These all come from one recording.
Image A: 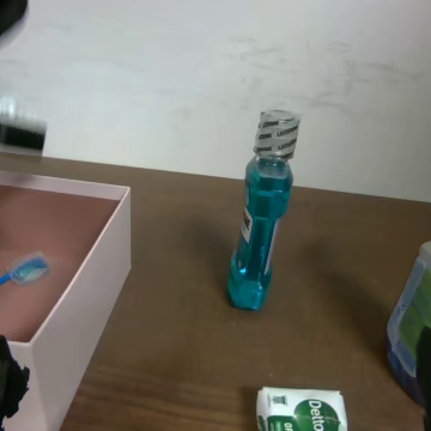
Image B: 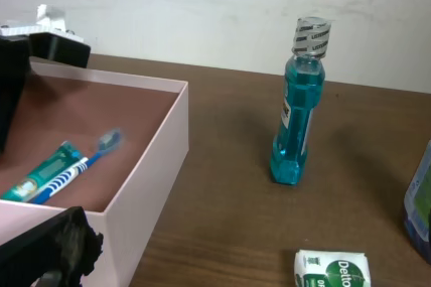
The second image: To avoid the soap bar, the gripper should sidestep left.
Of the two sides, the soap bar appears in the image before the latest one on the right.
